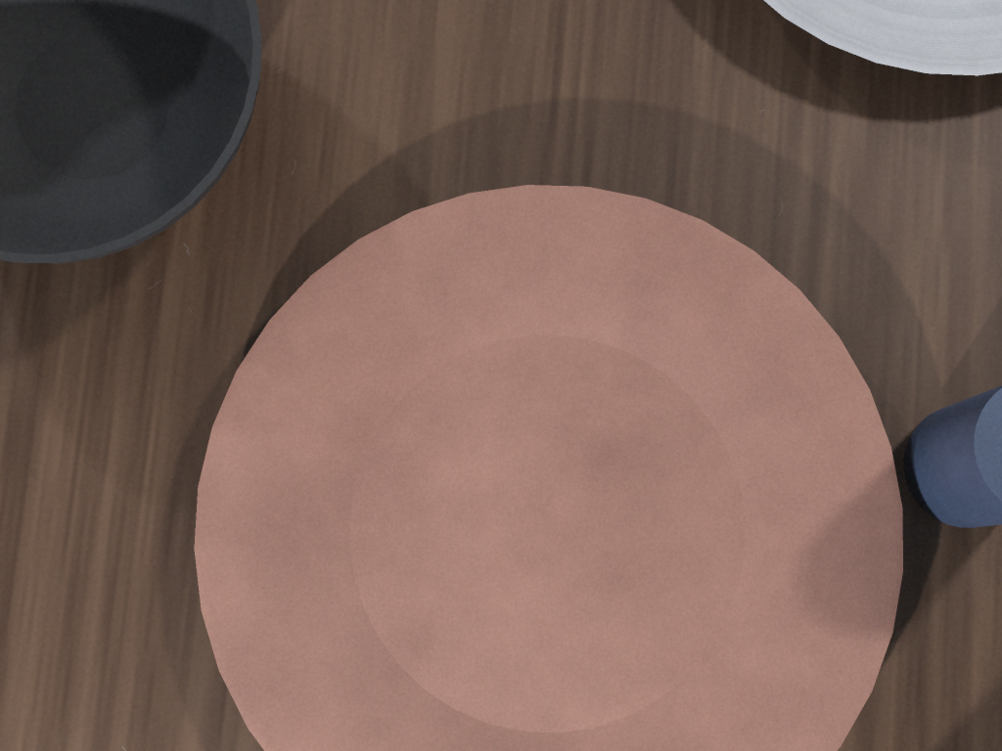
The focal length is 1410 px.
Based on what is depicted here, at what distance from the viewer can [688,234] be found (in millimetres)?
501

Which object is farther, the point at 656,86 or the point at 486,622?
the point at 656,86

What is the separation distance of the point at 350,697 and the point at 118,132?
22.3 centimetres

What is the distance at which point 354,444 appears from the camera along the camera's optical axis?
503 mm

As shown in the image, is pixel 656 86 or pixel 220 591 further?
pixel 656 86

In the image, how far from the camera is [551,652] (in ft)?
1.620

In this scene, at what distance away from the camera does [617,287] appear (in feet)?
1.660

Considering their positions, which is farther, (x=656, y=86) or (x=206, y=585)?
(x=656, y=86)

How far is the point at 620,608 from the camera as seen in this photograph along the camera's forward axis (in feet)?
1.627

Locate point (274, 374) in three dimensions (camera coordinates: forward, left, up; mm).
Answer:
(495, 80, 1)

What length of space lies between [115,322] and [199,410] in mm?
45

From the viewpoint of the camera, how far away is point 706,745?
483 millimetres

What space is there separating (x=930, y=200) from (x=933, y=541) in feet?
0.411

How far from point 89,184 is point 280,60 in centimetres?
8.4

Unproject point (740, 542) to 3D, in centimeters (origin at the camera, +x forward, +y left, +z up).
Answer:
(49.9, -8.5, -5.9)

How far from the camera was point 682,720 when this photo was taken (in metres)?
0.487

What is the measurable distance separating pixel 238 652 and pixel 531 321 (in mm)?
155

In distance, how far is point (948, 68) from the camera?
0.504 metres

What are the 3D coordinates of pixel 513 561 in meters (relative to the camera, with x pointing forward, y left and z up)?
(0.498, -0.004, -0.066)

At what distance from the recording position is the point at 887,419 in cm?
51.0

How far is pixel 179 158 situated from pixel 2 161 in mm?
65
